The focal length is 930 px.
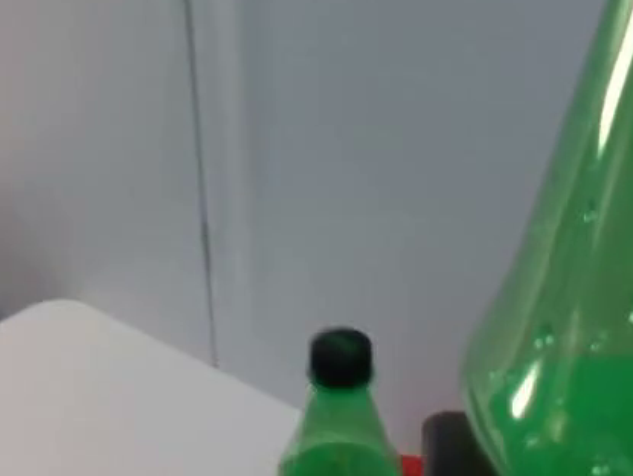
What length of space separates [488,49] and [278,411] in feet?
1.20

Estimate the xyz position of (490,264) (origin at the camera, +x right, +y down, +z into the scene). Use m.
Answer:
(0.109, 0.017, 0.580)

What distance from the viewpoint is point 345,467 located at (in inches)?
17.54

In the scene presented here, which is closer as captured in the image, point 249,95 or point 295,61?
point 295,61

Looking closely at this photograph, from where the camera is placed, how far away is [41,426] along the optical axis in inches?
29.58

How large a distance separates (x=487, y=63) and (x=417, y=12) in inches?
2.08

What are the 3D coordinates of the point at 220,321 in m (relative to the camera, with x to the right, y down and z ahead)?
(-0.081, 0.070, 0.781)

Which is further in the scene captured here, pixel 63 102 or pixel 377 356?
pixel 63 102

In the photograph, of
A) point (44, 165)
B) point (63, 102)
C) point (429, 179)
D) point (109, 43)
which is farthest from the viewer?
point (44, 165)

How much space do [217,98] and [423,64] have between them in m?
0.18

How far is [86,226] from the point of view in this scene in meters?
0.85

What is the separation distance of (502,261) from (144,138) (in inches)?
12.72

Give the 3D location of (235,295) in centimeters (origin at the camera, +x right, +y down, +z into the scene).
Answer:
(-6.6, 4.6, 75.4)

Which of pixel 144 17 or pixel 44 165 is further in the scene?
pixel 44 165

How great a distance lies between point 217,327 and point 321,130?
236 millimetres

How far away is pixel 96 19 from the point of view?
0.73 m

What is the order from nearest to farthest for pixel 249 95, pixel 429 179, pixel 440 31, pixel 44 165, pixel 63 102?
pixel 440 31 < pixel 429 179 < pixel 249 95 < pixel 63 102 < pixel 44 165

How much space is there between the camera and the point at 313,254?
67.8 centimetres

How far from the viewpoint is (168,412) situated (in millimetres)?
761

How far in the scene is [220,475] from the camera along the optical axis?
0.70 metres

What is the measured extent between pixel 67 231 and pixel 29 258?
3.52 inches

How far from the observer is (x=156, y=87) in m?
0.72

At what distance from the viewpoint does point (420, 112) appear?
568 millimetres
